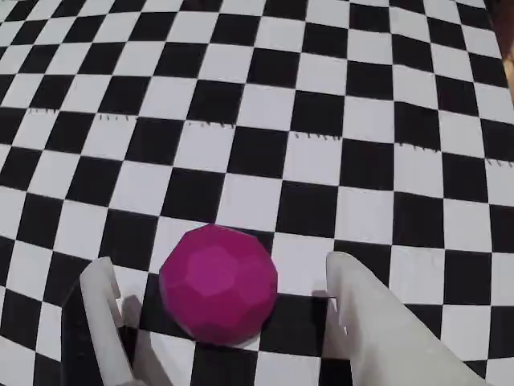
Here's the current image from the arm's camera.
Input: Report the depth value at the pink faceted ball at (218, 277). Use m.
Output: 0.108
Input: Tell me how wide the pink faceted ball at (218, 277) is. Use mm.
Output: 31
